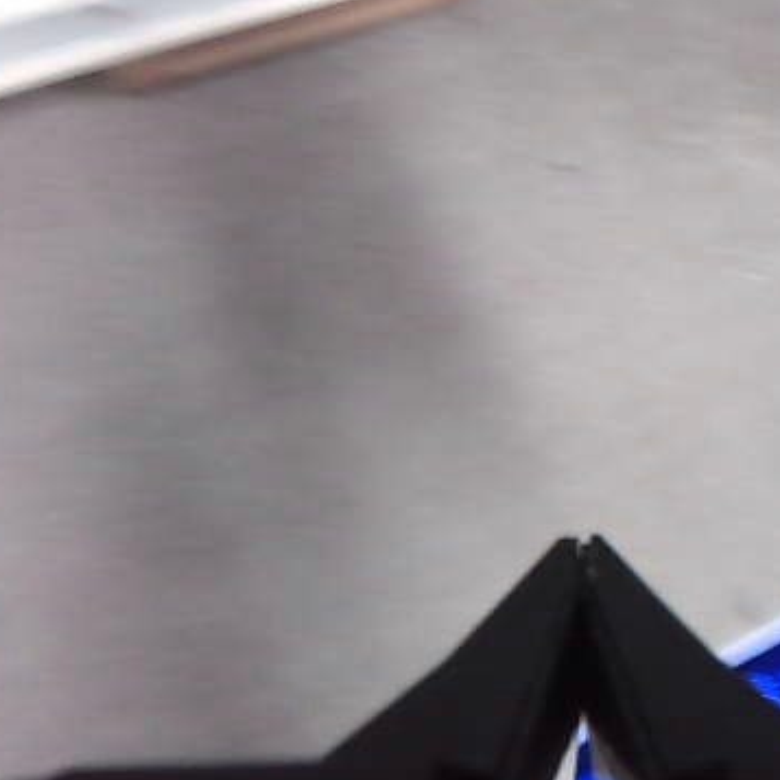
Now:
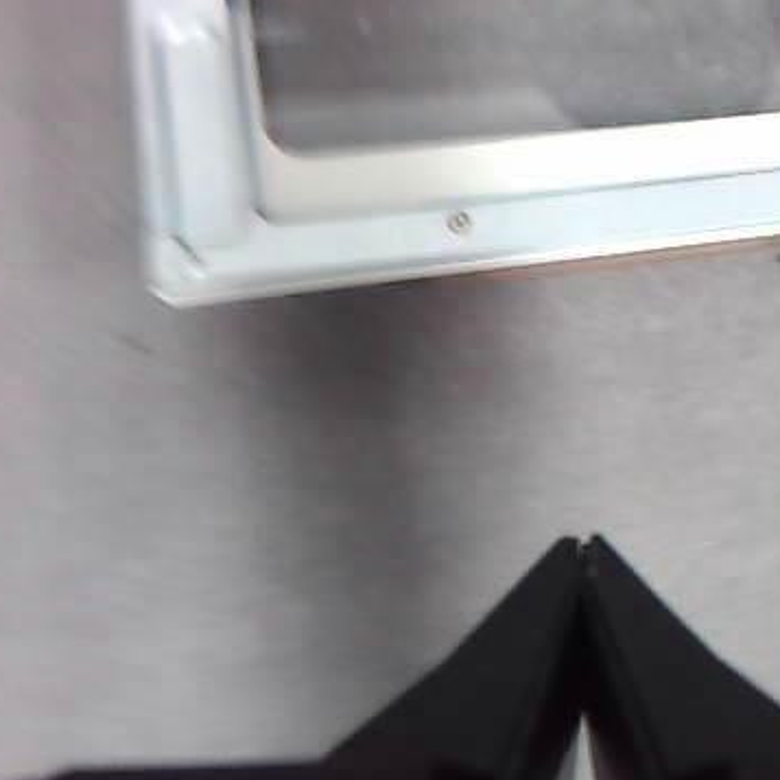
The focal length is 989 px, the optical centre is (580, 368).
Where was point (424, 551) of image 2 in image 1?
[193, 320]
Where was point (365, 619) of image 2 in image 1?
[150, 385]
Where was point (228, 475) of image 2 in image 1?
[2, 291]
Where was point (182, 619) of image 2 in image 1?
out of view
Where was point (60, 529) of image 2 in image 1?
out of view
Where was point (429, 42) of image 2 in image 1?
out of view
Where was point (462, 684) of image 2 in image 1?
on the gripper
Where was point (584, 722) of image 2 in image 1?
on the gripper
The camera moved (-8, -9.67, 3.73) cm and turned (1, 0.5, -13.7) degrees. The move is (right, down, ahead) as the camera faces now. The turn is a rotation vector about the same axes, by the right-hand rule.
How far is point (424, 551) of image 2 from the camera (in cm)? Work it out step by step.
In image 1: (193, 320)
Lens distortion: small
With the camera's turn undone = (193, 320) rotated by (-1, -0.5, 13.7) degrees = (204, 246)
Disparity in y = 246 - 551 = -305 px
Pixels from centre = 246 - 368 = -122 px
Depth = (focal length * move down - pixels from centre * move ahead) / disparity = (989 * (-9.67) - (-122) * 3.73) / (-305) = (-9563.63 - (-455.06)) / (-305) = -9108.57 / (-305) = 29.9 cm
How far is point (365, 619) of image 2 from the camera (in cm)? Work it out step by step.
In image 1: (150, 385)
Lens distortion: small
With the camera's turn undone = (150, 385) rotated by (-1, -0.5, 13.7) degrees = (146, 298)
Disparity in y = 298 - 619 = -321 px
Pixels from centre = 298 - 368 = -70 px
Depth = (focal length * move down - pixels from centre * move ahead) / disparity = (989 * (-9.67) - (-70) * 3.73) / (-321) = (-9563.63 - (-261.1)) / (-321) = -9302.53 / (-321) = 29.0 cm
